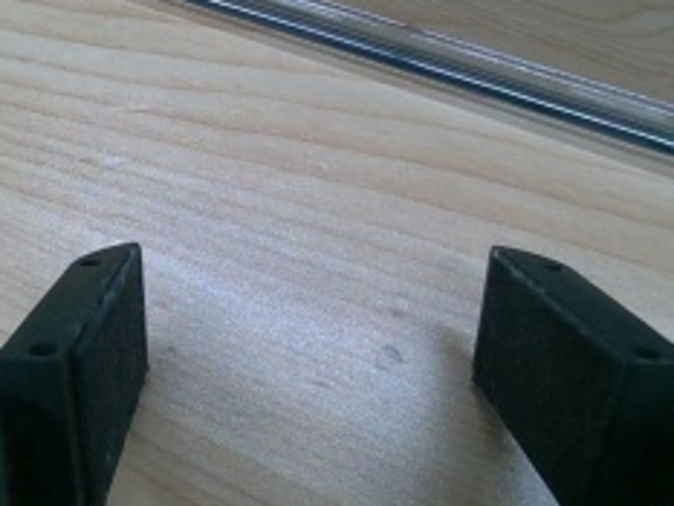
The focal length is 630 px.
Operator: Find which of the point at [420, 331] and the point at [386, 21] lies farther from the camera.
Robot: the point at [386, 21]
Operator: camera to the point at [386, 79] distance pls
Robot: 5.6 inches
Operator: how much deeper in the frame is the point at [383, 192] than the point at [177, 351]
Robot: 0.8 inches
Operator: Which one is farther, camera-wise: the point at [374, 131] or the point at [449, 354]?
Robot: the point at [374, 131]
